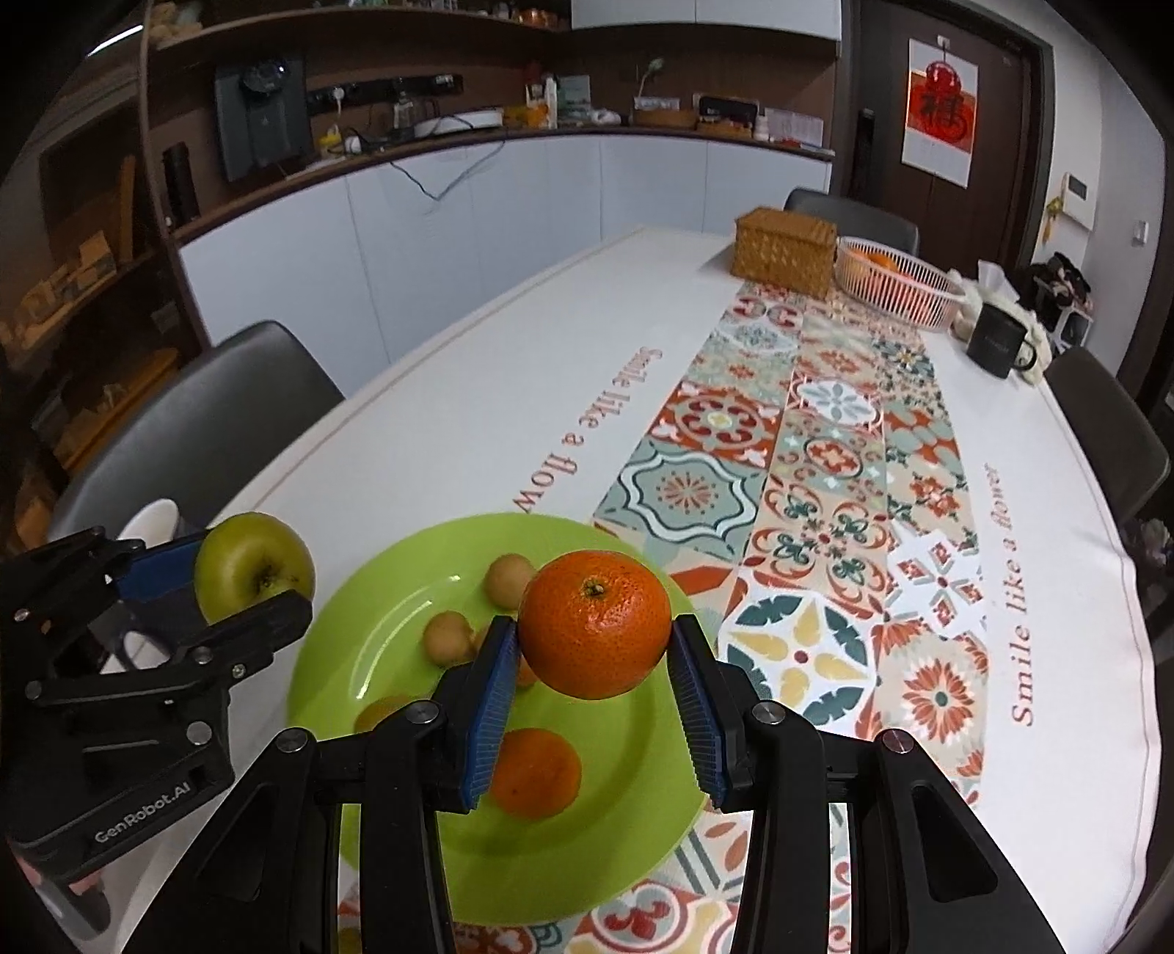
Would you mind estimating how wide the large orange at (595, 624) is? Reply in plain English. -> The large orange at (595, 624) measures 4.0cm across.
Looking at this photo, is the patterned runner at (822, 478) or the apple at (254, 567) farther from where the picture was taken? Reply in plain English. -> Measured from the camera, the farther of the patterned runner at (822, 478) and the apple at (254, 567) is the patterned runner.
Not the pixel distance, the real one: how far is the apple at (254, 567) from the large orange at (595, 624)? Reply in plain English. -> A string stretched from the apple at (254, 567) to the large orange at (595, 624) would measure 11.7cm.
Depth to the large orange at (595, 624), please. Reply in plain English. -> The camera is separated from the large orange at (595, 624) by 10.7cm.
